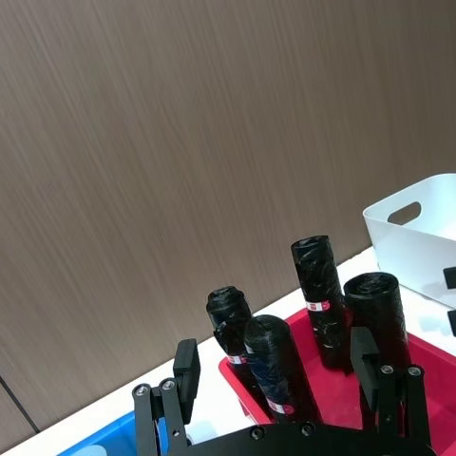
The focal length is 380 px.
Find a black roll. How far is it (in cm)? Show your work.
Position in the image: (275, 361)
Endpoints: (256, 379), (301, 364)
Size in the image = √((301 − 256)² + (379 − 364)²) = 47 px
True size ≈ 4.1 cm
Distance = focal length × true size / size in the image = 380 × 4.1 / 47 = 33.1 cm
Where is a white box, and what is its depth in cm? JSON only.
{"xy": [414, 251], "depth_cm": 51.5}
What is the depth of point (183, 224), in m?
0.562
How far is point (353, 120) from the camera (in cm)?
66.3
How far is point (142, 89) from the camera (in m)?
0.502
